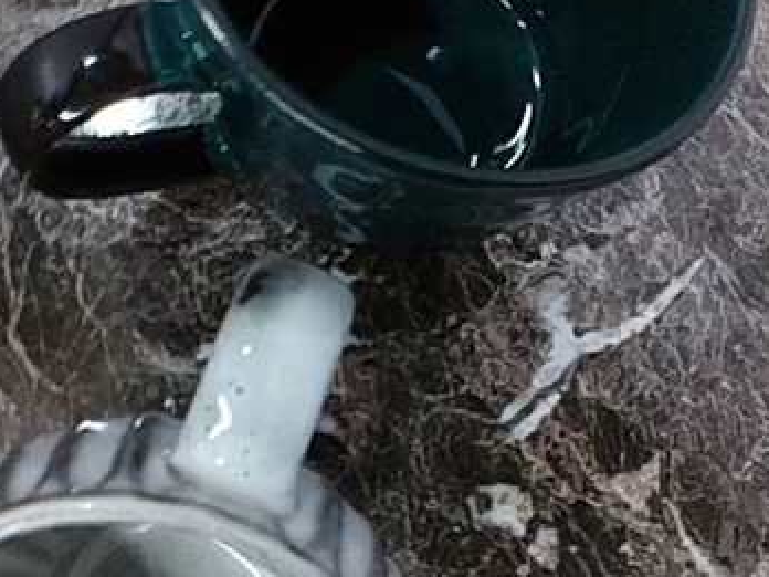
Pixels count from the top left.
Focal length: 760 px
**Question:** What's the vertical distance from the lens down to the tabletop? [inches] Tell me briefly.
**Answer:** The camera is at 6.8 in.

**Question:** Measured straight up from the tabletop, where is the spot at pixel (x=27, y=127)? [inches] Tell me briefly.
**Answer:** Its height is 2.6 in.

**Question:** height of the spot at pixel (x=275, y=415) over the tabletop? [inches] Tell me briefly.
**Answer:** Its height is 2.7 in.

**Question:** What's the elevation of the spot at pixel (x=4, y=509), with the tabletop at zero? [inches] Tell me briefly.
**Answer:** Its height is 3.0 in.

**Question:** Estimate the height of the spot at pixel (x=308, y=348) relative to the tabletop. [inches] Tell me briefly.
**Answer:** Its height is 2.6 in.

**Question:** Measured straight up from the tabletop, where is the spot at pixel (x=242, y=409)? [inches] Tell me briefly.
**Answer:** It's 2.7 in up.

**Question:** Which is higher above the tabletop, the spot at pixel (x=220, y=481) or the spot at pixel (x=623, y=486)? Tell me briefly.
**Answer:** It's the spot at pixel (x=220, y=481).

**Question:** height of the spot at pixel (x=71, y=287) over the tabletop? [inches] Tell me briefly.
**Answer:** Its height is 0.0 in.

